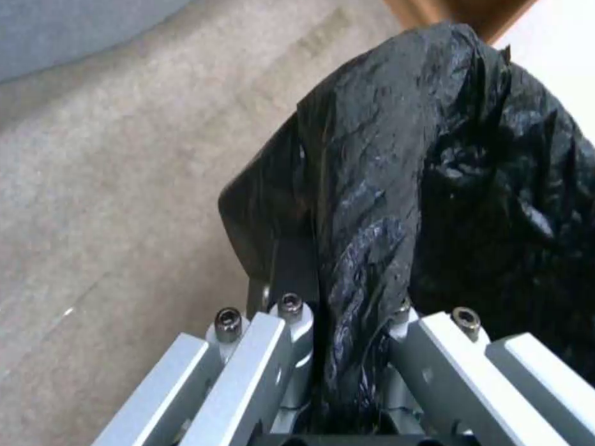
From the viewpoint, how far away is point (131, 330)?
318 millimetres

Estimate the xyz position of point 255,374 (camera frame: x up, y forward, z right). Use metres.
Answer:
(-0.027, 0.074, -0.010)

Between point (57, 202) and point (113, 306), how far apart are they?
0.099 m

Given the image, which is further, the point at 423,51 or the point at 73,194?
the point at 73,194

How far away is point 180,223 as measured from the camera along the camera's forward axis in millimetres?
379

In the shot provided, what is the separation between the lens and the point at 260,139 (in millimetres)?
485

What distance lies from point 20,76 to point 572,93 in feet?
4.562

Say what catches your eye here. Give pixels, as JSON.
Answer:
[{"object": "glossy black bag liner", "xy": [399, 185]}]

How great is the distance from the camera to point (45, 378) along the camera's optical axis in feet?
0.895

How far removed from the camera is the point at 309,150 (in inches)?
5.21

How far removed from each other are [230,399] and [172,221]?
0.336m

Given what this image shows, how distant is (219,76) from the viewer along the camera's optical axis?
47.9 centimetres

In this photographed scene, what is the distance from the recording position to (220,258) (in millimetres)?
392

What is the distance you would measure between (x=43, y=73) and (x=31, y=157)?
8.1 centimetres

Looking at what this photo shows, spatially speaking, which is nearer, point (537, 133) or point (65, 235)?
point (537, 133)

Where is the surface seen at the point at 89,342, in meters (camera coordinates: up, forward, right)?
(-0.086, 0.297, -0.198)

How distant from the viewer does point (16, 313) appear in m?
0.276

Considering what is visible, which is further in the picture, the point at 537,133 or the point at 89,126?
the point at 89,126
